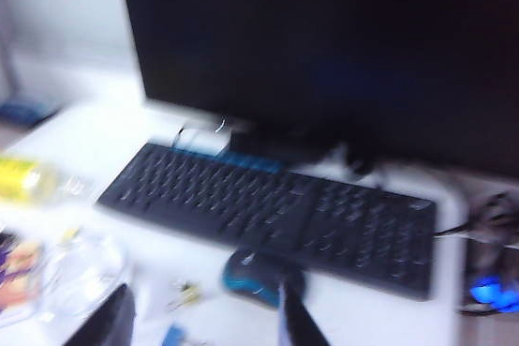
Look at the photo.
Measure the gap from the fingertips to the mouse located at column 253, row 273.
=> 38 cm away.
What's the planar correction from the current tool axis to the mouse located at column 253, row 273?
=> It's 1 cm right and 30 cm down.
